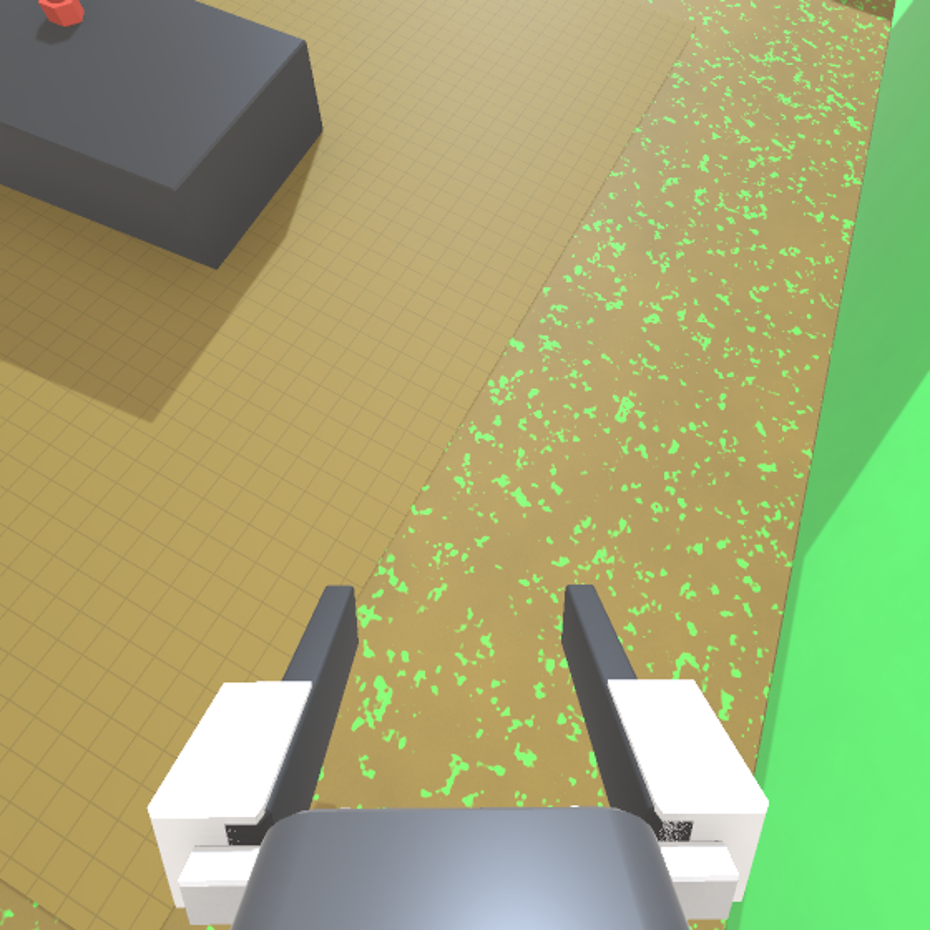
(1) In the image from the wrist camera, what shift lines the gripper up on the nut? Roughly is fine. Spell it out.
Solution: Left: seventeen centimetres / up: twenty-one centimetres
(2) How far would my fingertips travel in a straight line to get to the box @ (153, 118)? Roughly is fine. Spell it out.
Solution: Twenty-three centimetres
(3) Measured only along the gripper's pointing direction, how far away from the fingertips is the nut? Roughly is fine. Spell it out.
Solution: Thirteen centimetres
